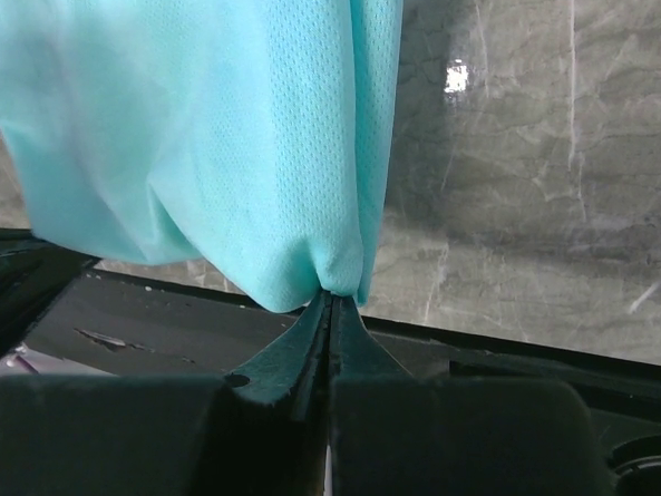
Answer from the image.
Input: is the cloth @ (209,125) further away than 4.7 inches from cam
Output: Yes.
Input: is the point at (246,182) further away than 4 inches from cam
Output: Yes.
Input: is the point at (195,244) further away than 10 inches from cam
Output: No.
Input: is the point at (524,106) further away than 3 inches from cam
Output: Yes.
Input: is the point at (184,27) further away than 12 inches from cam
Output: No.
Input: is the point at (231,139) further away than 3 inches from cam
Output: Yes.
